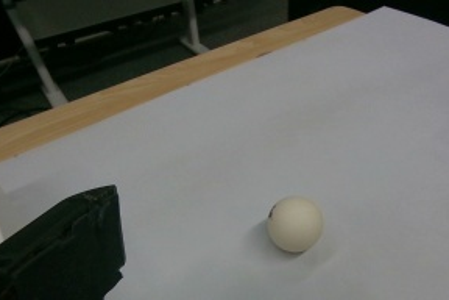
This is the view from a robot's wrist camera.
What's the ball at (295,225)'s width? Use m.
Roughly 0.040 meters
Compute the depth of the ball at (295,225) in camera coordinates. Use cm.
Roughly 22.8 centimeters
